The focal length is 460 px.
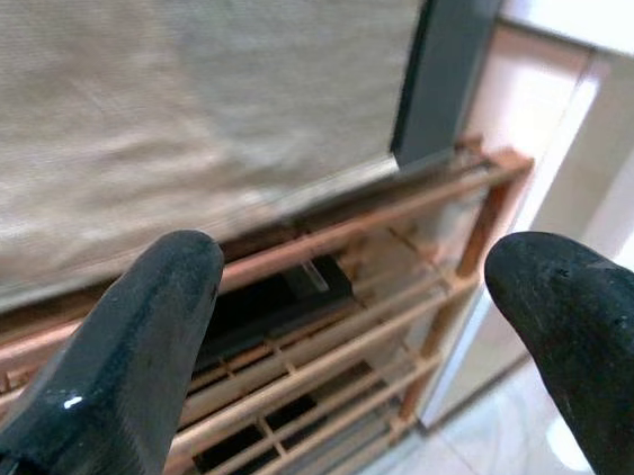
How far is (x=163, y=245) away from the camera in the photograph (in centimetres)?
8.8

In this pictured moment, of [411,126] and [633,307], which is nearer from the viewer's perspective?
[633,307]

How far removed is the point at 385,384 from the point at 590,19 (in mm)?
584

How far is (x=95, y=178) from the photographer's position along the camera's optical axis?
236 mm

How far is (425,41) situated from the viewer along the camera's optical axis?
0.33 meters

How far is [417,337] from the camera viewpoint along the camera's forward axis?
71.6 cm

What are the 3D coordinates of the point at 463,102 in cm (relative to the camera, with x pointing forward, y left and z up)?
(43.8, -14.4, 13.3)

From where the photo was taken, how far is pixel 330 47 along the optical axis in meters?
0.28

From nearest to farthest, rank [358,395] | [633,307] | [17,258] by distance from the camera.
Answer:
1. [633,307]
2. [17,258]
3. [358,395]

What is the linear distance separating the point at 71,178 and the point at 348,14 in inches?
7.46

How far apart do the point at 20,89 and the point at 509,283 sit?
0.21 metres

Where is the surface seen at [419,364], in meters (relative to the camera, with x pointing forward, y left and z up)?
(0.726, -0.165, -0.206)

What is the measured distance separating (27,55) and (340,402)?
0.59 m

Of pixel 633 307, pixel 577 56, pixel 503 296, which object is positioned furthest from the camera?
pixel 577 56

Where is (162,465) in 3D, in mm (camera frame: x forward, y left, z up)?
(75, 26, -38)

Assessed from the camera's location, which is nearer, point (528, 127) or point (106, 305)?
point (106, 305)

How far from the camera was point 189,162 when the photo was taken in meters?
0.26

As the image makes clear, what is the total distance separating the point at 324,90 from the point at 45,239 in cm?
19.0

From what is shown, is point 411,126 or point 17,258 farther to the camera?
point 411,126

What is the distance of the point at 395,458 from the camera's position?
0.88 metres

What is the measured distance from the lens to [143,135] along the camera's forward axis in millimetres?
238

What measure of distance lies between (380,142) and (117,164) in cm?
20.2

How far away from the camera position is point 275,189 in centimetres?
31.2
